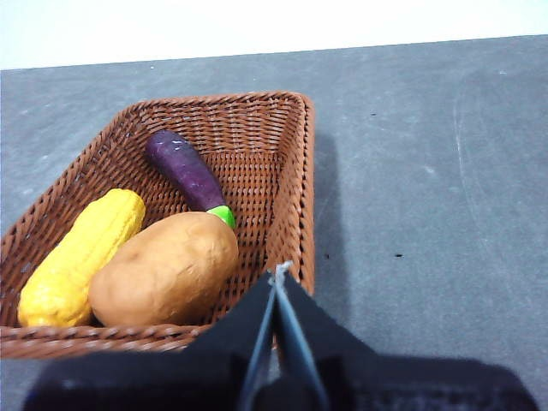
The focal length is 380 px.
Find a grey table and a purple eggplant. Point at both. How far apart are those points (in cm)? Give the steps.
Grey table: at (428, 171), depth ≈ 36.8 cm
Purple eggplant: at (184, 169), depth ≈ 31.4 cm
Offset across the image ≈ 21.9 cm
Depth offset = 36.8 − 31.4 = 5.4 cm
Total distance = √(offset across the image² + depth offset²) = √(21.9² + 5.4²) = 22.6 cm
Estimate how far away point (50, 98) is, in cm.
62.3
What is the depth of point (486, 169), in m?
0.36
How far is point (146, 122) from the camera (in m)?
0.40
